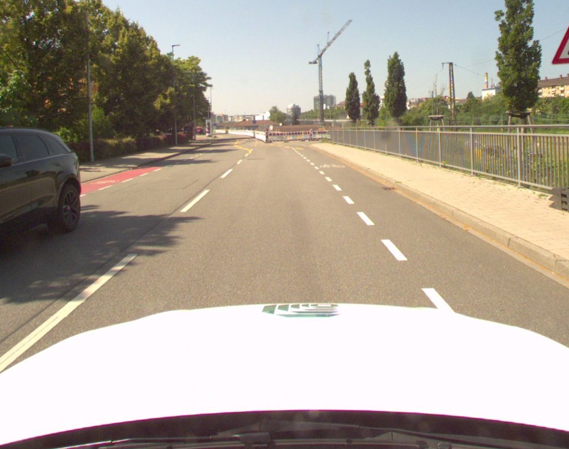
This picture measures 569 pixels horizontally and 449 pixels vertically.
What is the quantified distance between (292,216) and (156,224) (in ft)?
7.45

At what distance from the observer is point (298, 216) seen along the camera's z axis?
27.0ft

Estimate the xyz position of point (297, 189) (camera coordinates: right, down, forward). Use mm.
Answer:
(345, -889, 11783)

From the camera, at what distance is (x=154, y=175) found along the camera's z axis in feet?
54.9

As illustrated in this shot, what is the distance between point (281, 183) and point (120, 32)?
2425 centimetres

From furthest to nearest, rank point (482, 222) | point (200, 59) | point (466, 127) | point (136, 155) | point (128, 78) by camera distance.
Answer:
point (200, 59) → point (128, 78) → point (136, 155) → point (466, 127) → point (482, 222)

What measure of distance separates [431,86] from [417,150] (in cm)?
433

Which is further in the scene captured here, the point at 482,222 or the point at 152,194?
the point at 152,194

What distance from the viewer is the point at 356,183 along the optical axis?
12.9 m

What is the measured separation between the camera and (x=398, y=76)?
25.9 meters

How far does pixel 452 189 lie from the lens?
9920 mm

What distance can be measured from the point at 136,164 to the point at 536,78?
56.3ft

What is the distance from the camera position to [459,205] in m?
8.20

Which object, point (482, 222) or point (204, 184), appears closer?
point (482, 222)

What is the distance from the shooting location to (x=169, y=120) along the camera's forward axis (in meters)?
44.1

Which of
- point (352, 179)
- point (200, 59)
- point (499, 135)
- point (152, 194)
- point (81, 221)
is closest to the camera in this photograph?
point (81, 221)

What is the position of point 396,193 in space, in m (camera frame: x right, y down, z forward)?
(2.57, -0.71, 10.75)

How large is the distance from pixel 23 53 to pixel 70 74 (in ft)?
8.45

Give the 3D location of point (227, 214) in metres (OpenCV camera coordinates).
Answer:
(-1.01, -0.20, 8.44)

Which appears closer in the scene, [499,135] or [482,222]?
[482,222]

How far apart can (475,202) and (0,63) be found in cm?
2443

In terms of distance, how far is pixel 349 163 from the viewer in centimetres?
1935

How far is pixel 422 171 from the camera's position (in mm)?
13645
